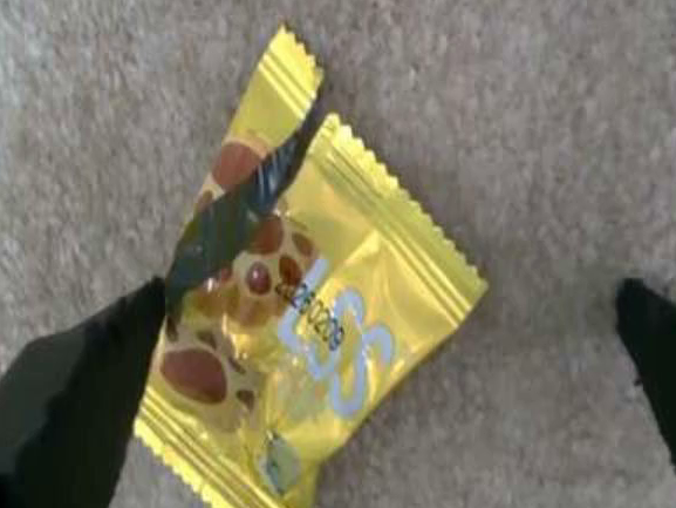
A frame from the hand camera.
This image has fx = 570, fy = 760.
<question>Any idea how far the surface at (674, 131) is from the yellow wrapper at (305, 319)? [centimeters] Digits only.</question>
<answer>7.6</answer>
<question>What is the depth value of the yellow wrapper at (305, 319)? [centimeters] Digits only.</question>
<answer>11.6</answer>
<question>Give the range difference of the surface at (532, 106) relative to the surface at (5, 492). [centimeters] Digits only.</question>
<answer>4.3</answer>
